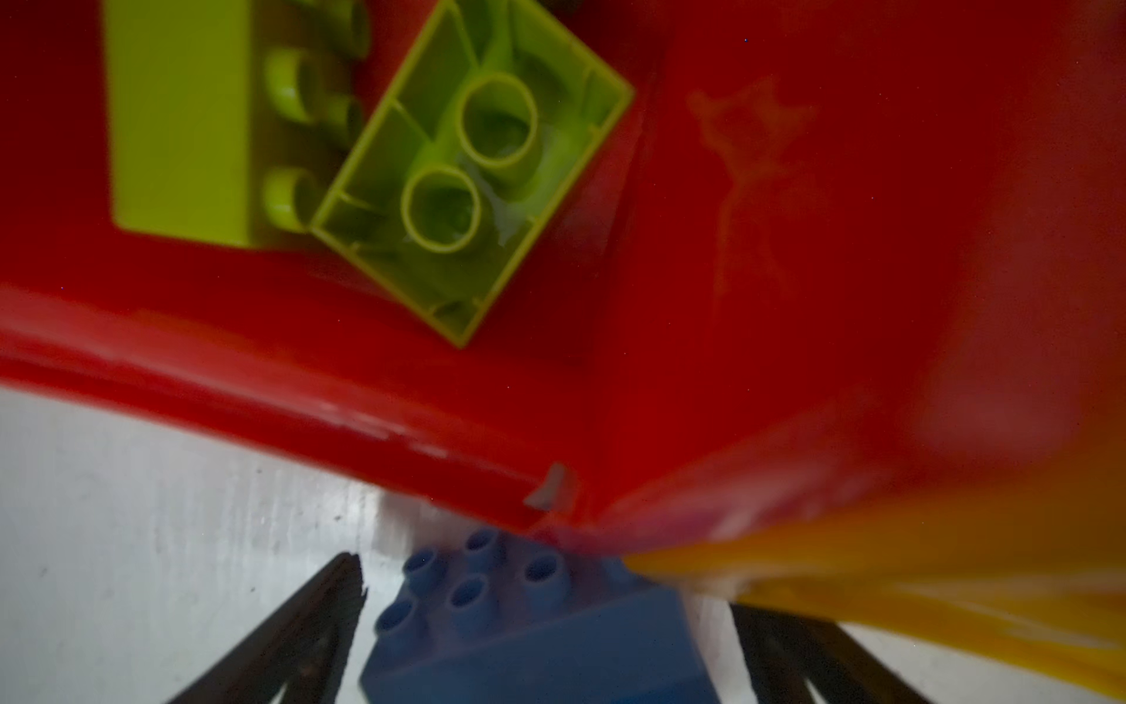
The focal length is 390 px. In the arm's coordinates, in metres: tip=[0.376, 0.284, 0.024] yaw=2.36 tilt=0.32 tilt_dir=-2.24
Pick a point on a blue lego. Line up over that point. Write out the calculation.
Blue lego: at (514, 622)
Going straight down, the gripper lands at: (537, 575)
Error right in the picture: about -0.004 m
Error up in the picture: about 0.004 m
Picture right, in the arm's axes = (cos(yaw), sin(yaw)) = (cos(2.36), sin(2.36)) = (-0.710, 0.704)
Picture up, in the arm's axes = (-sin(yaw), cos(yaw)) = (-0.704, -0.710)
Move = error right * picture right + error up * picture up = -0.004 * (-0.710, 0.704) + 0.004 * (-0.704, -0.710) = (0.000, -0.006) m
Target = tip + move = (0.376, 0.284) + (0.000, -0.006) = (0.376, 0.278) m
Length of the move = sqrt(0.000^2 + (-0.006)^2) = 0.006 m
Lined up to begin with (within 0.02 m)? 0.006 < 0.02, so yes
